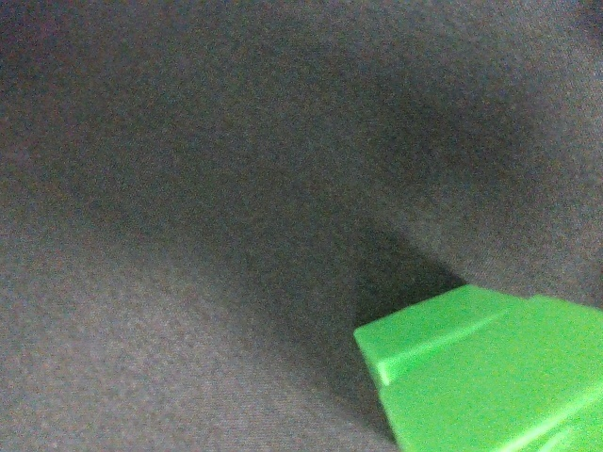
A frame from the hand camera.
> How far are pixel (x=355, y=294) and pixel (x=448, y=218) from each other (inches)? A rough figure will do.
Roughly 1 inch in a straight line.
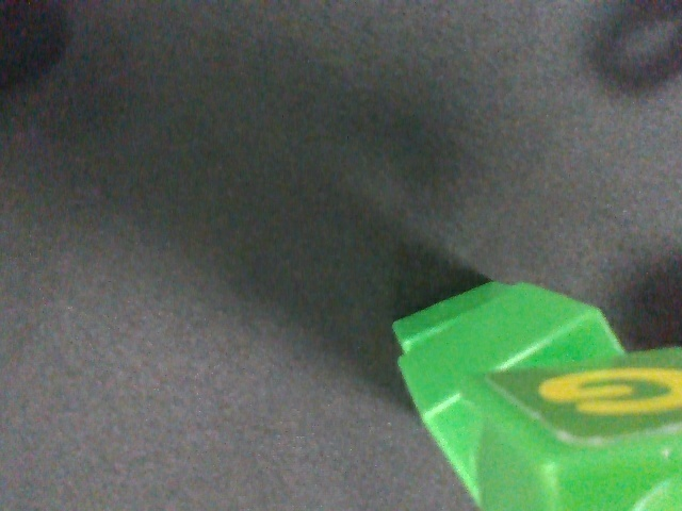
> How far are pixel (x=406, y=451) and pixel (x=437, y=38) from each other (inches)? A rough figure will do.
Roughly 4 inches in a straight line.
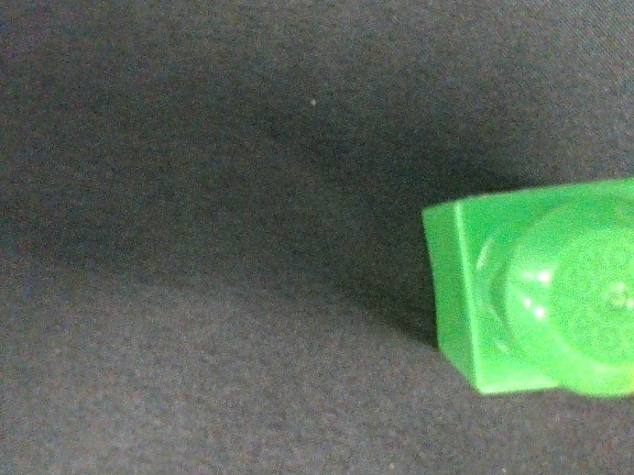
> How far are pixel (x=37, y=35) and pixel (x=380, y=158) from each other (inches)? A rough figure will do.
Roughly 3 inches in a straight line.
